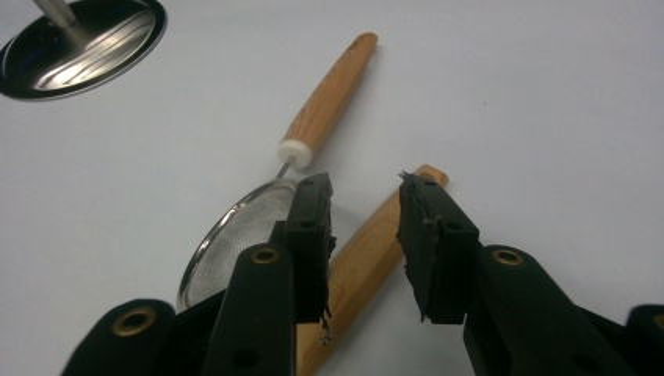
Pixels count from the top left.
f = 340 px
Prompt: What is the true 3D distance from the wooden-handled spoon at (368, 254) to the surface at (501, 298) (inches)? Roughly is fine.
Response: around 3 in

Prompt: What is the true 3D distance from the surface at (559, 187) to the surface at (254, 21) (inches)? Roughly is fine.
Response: around 10 in

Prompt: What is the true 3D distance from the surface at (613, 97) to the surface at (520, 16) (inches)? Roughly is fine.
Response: around 4 in

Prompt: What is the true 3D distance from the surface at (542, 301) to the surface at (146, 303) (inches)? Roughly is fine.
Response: around 3 in

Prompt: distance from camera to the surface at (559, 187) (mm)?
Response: around 170 mm

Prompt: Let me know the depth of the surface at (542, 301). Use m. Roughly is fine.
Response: around 0.06 m

